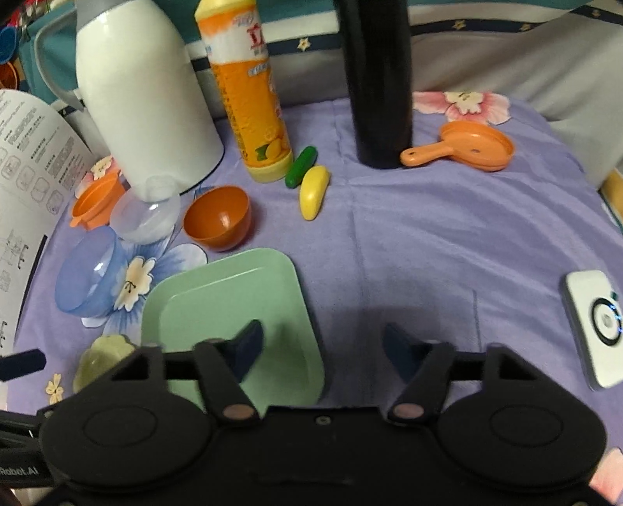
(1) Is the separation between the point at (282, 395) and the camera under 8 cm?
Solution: no
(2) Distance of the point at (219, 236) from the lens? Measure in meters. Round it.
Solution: 0.23 m
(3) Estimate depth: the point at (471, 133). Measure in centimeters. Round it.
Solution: 30 cm
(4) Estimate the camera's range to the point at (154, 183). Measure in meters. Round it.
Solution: 0.30 m
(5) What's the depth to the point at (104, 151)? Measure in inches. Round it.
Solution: 17 in
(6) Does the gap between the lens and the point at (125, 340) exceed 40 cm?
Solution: no
